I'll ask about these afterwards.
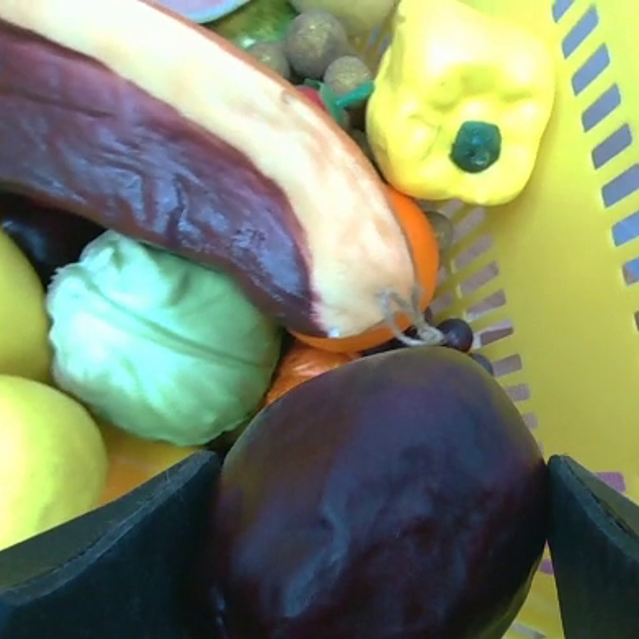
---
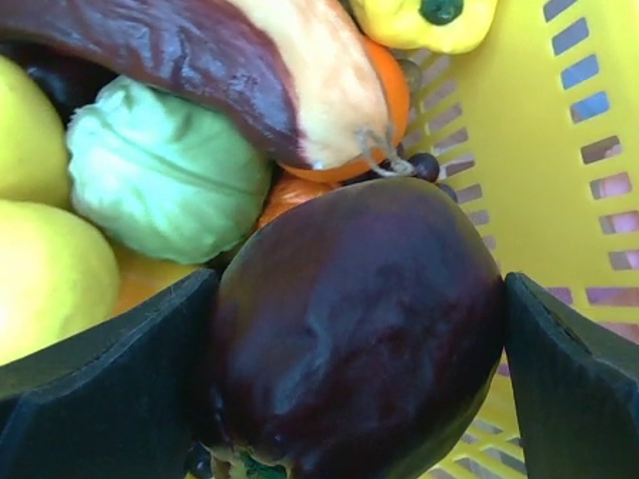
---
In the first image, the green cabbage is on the left.
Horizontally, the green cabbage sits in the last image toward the left.
